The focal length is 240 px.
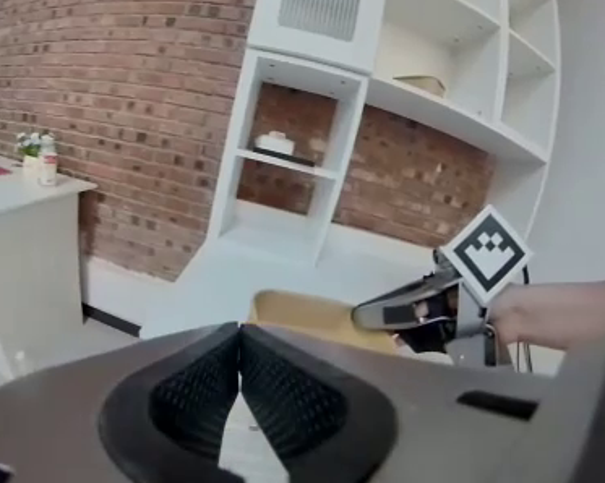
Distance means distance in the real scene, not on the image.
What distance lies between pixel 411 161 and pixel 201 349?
3.369 ft

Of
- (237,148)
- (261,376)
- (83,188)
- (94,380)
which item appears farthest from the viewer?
(83,188)

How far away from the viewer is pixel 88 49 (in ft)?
1.836

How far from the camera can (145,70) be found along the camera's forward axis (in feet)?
2.144

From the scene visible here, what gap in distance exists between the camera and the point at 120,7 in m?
0.522

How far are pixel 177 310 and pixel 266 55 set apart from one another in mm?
575

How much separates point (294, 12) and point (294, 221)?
0.637 metres

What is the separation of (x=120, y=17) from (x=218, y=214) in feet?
3.114

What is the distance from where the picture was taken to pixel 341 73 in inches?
19.92

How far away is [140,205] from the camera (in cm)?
85.2

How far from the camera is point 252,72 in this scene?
1.571 feet

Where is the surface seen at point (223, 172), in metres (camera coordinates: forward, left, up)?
(0.559, 0.191, 0.168)

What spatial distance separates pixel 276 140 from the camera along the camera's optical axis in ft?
2.203

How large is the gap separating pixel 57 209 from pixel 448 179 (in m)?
1.530

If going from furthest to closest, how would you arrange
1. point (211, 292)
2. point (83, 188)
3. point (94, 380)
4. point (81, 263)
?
1. point (81, 263)
2. point (83, 188)
3. point (211, 292)
4. point (94, 380)

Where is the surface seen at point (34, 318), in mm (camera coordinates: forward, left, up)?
(563, 948, -345)

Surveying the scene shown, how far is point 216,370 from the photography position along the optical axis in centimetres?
8.4

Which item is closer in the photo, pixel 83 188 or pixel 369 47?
pixel 369 47

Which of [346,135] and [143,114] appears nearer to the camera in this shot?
[346,135]

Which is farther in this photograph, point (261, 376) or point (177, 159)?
point (177, 159)

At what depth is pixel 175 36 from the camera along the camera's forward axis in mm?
627

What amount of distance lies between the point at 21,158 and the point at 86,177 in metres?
0.471

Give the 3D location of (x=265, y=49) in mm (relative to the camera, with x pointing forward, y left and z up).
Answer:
(459, 64, 442)
